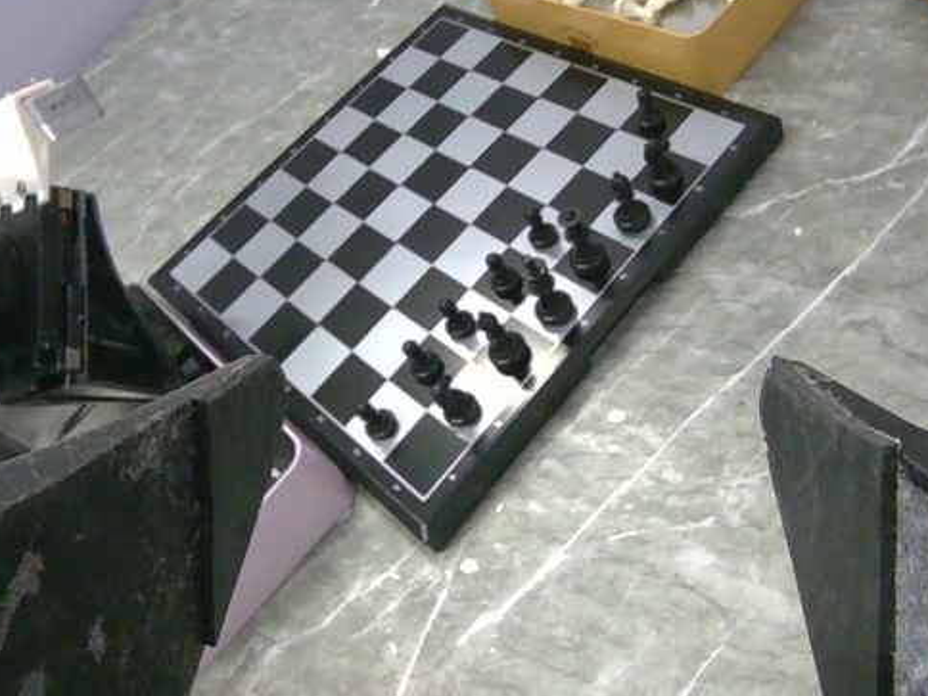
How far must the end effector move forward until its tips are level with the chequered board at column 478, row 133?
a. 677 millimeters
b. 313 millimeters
b. 313 millimeters
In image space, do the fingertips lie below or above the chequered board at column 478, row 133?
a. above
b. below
b. below
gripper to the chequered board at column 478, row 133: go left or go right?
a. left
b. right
a. left
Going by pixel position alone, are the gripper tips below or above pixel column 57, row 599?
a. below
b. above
b. above
